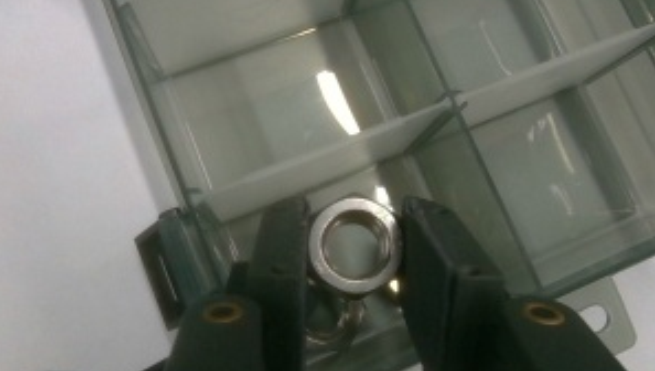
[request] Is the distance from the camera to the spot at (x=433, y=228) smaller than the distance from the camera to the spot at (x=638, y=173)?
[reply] Yes.
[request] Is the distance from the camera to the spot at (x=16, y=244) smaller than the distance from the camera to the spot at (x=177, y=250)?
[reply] No.
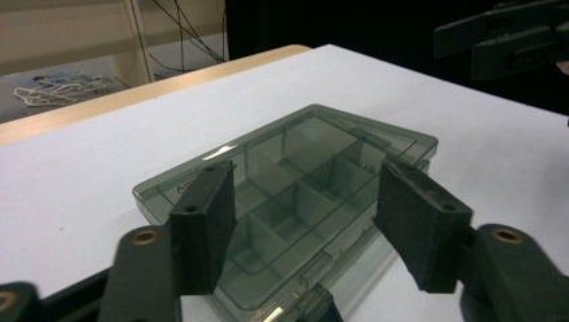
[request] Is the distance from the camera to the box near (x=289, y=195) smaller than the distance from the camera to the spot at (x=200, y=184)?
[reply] No.
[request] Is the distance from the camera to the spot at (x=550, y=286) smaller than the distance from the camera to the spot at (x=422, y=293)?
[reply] Yes.
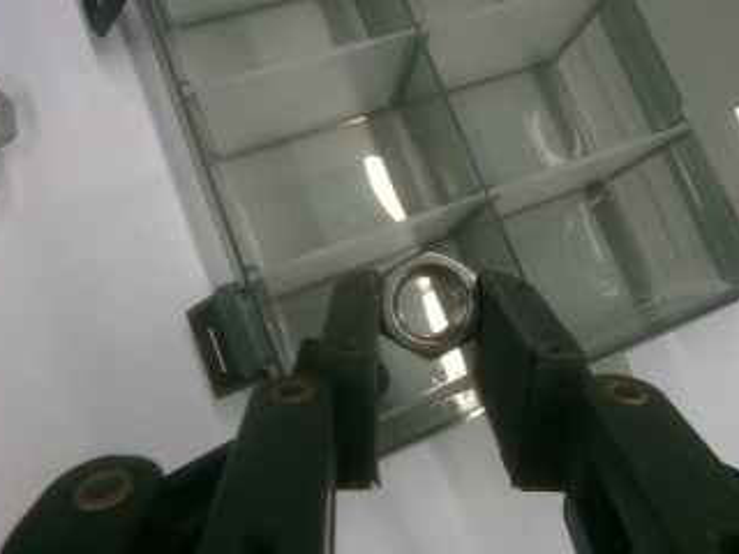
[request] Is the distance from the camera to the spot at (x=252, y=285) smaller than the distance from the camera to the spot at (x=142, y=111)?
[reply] Yes.
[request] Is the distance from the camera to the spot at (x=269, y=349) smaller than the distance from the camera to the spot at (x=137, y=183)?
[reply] Yes.
